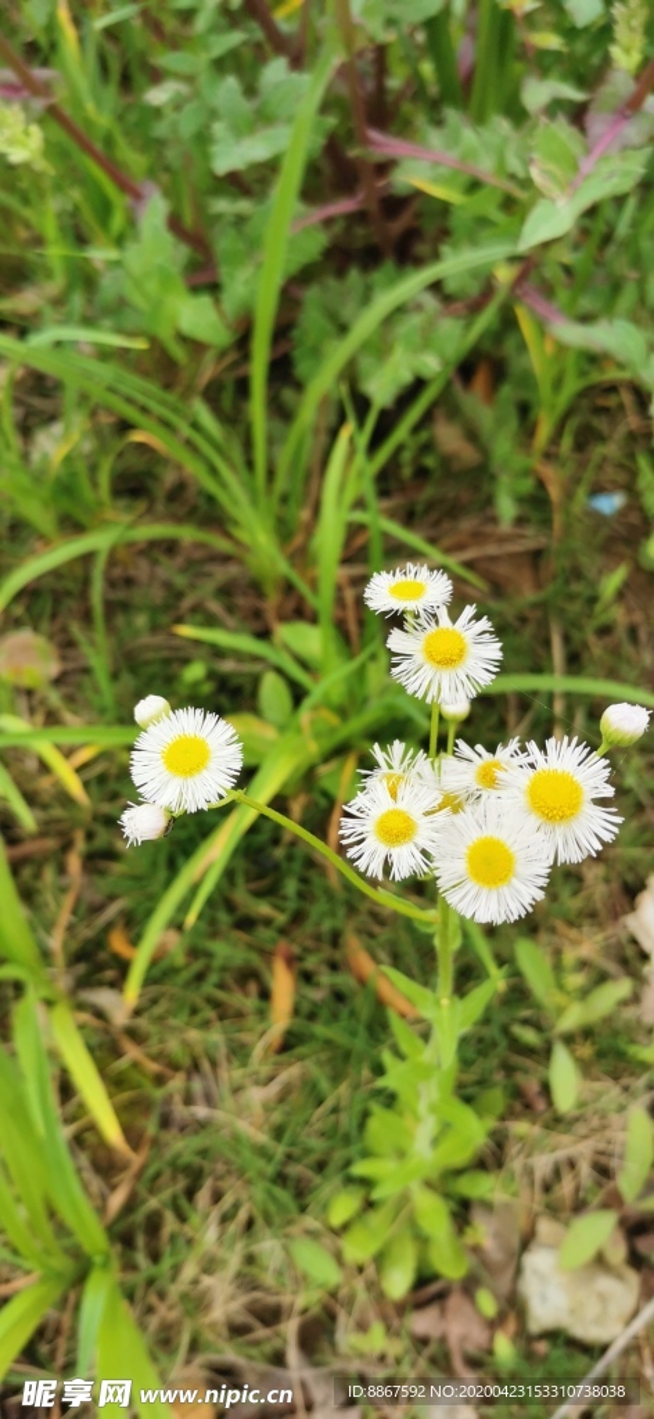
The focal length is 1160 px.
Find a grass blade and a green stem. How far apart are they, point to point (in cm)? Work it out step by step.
Grass blade: pixel (276, 258), depth ~ 27.2 cm
Green stem: pixel (333, 858), depth ~ 17.4 cm
Offset in the image plane ~ 12.8 cm
Depth offset = 27.2 - 17.4 = 9.8 cm
Total distance = sqrt(offset in the image plane**2 + depth offset**2) = sqrt(12.8**2 + 9.8**2) = 16.1 cm
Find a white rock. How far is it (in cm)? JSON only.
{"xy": [577, 1297], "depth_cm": 26.7}
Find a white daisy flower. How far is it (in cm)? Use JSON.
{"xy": [566, 798], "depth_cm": 18.2}
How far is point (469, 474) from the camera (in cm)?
35.5
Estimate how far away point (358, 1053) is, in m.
0.29
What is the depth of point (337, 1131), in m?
0.29
